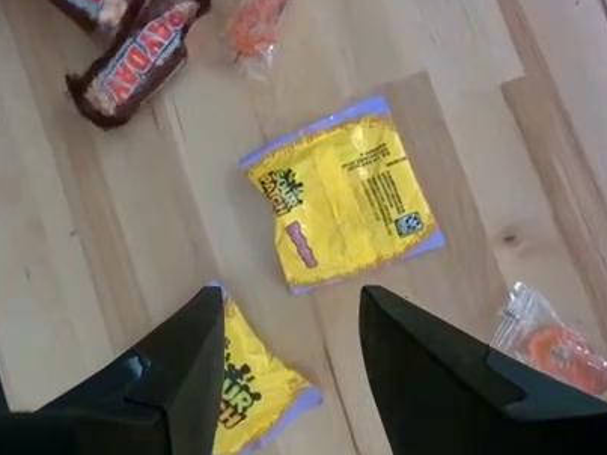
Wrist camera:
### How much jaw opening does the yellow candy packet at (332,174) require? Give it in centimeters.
About 7.2 cm across.

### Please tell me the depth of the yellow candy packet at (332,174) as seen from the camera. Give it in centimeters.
I'd estimate 24.2 cm.

